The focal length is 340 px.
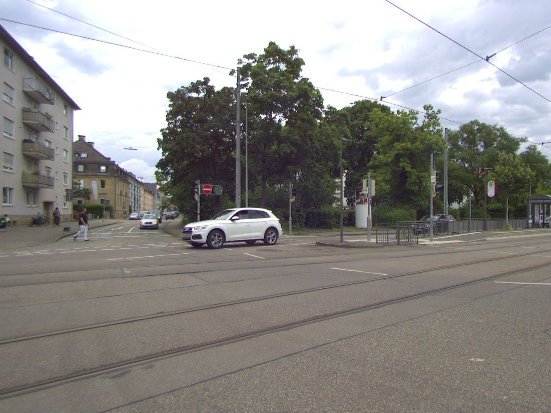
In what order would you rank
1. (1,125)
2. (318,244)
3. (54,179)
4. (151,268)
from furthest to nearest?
(54,179) → (1,125) → (318,244) → (151,268)

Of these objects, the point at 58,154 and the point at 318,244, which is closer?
the point at 318,244

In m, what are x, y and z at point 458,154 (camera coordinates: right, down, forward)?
(24.67, -6.79, 45.22)

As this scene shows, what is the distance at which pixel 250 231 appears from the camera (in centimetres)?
1479

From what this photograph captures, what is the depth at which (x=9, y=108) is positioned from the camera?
30.6 meters

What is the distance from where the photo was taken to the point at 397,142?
3272 centimetres

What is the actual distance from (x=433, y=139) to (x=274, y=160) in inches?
712

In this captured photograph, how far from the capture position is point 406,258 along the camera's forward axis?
10.4 m

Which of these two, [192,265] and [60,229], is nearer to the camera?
[192,265]

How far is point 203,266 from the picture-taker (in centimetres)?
889

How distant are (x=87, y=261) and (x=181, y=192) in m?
25.5

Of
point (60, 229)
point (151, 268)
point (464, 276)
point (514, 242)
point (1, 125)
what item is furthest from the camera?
point (1, 125)

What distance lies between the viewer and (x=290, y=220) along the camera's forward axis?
2666 centimetres

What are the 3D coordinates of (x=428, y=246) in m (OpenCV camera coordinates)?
(6.27, 1.57, 13.71)

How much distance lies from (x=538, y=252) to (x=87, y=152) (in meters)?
86.1

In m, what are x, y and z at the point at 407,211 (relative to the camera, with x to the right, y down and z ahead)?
(12.91, 0.43, 32.96)

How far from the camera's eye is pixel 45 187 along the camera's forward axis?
38.5 metres

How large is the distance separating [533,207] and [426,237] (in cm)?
2254

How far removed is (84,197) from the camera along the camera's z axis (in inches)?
2975

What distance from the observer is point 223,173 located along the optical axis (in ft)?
92.0

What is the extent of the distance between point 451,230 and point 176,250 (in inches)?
696

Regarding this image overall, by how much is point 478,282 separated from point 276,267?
15.0 ft

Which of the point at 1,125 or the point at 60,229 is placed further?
the point at 1,125
